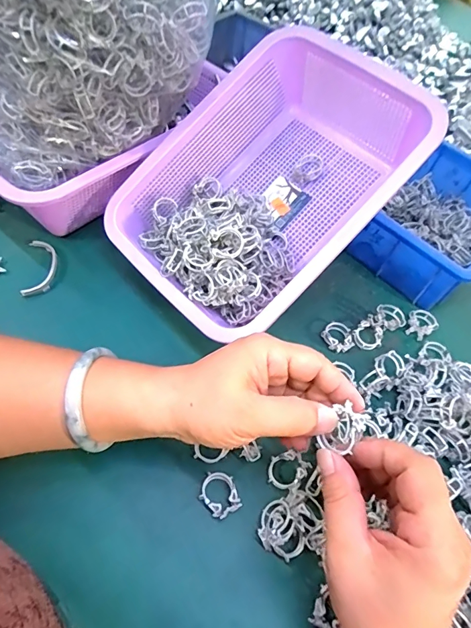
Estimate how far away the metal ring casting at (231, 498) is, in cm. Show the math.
Edge pixels: (207, 473), (235, 511)
Physical size ≈ 3.5 cm
Apparent size = √((235 − 207)² + (511 − 473)²) = 47 px
Focal length ≈ 390 px
Depth = focal length × physical size ÷ apparent size = 390 × 3.5 ÷ 47 = 29.0 cm
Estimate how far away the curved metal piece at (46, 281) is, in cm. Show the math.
Edge pixels: (43, 241), (33, 296)
Physical size ≈ 5.4 cm
Apparent size = √((43 − 33)² + (296 − 241)²) = 56 px
Depth = focal length × physical size ÷ apparent size = 390 × 5.4 ÷ 56 = 37.6 cm
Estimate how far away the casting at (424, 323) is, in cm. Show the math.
Edge pixels: (407, 325), (438, 325)
Physical size ≈ 3.1 cm
Apparent size = 438 − 407 = 31 px
Depth = focal length × physical size ÷ apparent size = 390 × 3.1 ÷ 31 = 39.0 cm
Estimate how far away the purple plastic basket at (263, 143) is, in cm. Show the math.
Edge pixels: (380, 63), (160, 293)
Physical size ≈ 29.4 cm
Apparent size = √((380 − 160)² + (293 − 63)²) = 318 px
Depth = focal length × physical size ÷ apparent size = 390 × 29.4 ÷ 318 = 36.1 cm
